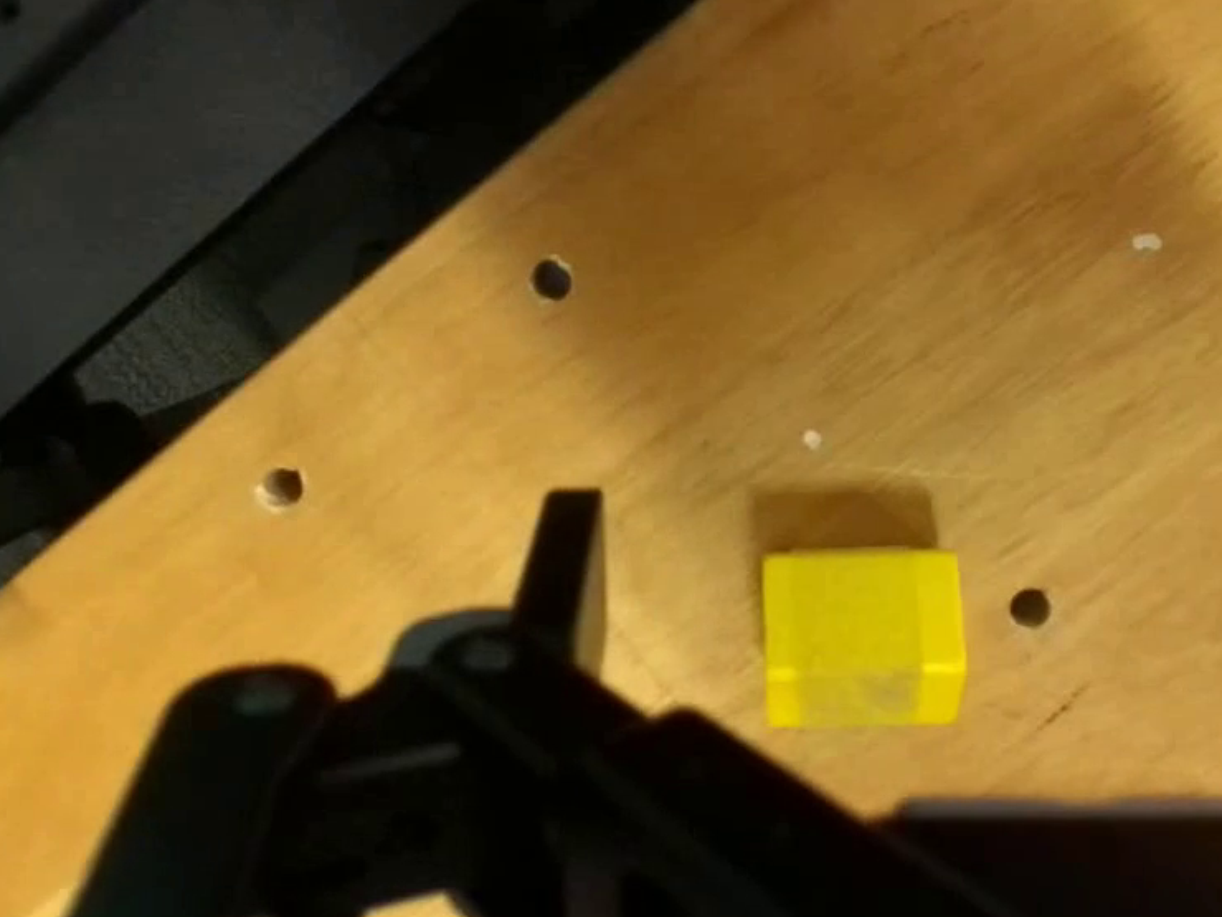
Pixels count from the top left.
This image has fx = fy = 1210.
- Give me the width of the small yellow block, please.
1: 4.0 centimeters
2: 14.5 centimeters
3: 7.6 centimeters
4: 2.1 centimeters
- 1
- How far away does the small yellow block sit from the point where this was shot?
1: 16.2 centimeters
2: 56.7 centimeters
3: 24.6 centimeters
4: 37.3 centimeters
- 3
